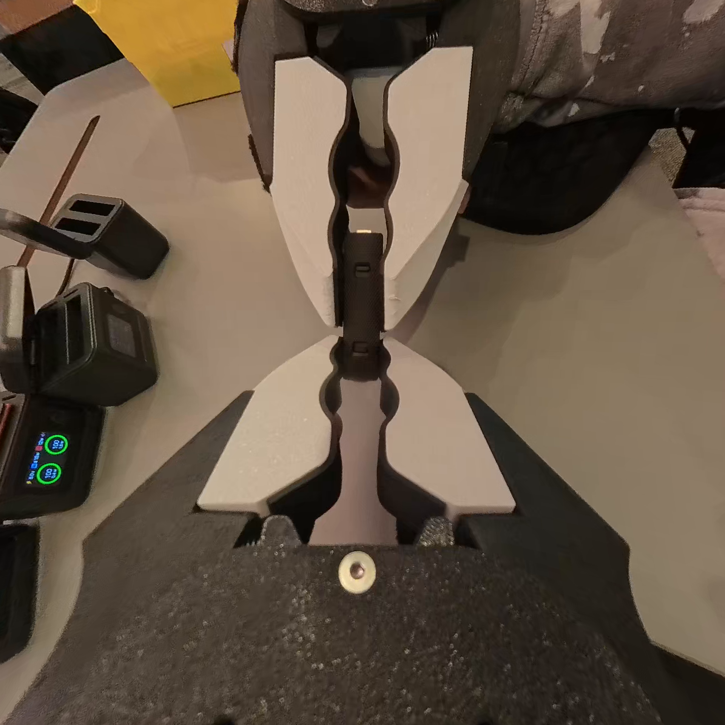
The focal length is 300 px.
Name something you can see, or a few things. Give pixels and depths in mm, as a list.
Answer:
- dark screen (122,335): 218 mm
- thin brown strip (59,188): 389 mm
- slim black battery (361,298): 116 mm

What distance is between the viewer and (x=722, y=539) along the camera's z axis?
4.96 inches

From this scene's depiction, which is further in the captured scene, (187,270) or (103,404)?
(187,270)

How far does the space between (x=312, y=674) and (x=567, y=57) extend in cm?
27.9

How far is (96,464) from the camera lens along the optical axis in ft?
0.72

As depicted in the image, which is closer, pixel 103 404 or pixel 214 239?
pixel 103 404

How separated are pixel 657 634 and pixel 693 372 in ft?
0.38

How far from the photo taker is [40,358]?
7.76 inches

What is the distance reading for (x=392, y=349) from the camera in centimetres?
11.5

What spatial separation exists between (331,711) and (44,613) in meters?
0.27

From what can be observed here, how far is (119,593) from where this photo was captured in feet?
0.16

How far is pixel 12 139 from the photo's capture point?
134.1cm

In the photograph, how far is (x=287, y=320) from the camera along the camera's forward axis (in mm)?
224

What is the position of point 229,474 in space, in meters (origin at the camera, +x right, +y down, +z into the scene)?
(-0.030, 0.025, 0.068)

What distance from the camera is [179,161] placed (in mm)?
341

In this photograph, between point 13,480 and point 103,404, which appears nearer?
point 13,480

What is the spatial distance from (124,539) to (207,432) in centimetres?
2.7

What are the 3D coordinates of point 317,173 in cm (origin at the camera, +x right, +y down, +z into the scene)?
(-1.6, -6.6, 10.6)
